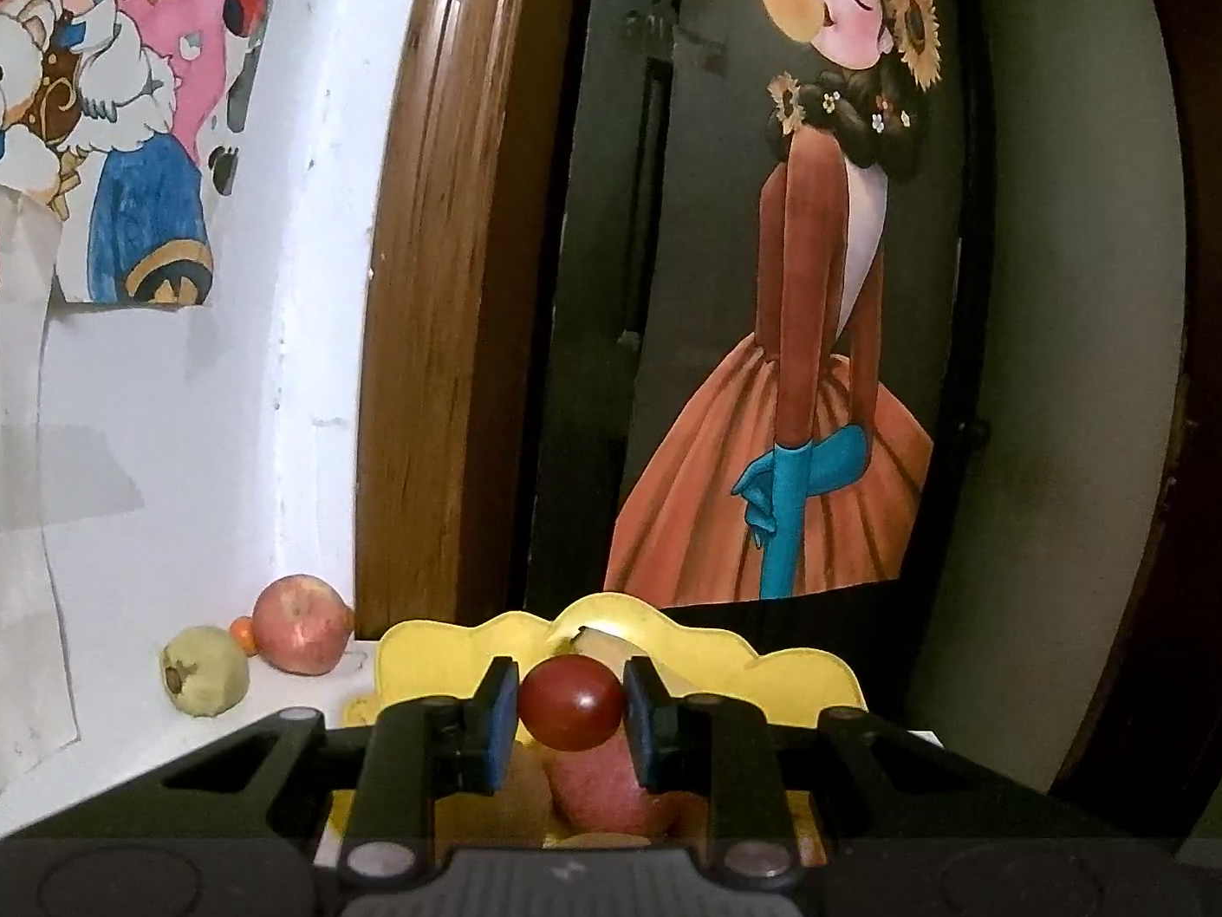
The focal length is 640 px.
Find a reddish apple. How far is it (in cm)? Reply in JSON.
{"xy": [302, 621], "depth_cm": 37.6}
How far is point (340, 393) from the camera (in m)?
0.422
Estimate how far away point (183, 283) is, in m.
0.292
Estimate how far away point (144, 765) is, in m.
0.274
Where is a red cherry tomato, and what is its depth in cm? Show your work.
Pixel: (571, 696)
Endpoints: (570, 654), (570, 751)
Apparent size = 751 - 654 = 97 px
Actual size ~ 2.3 cm
Distance from the camera = focal length * actual size / apparent size = 640 * 2.3 / 97 = 15.2 cm
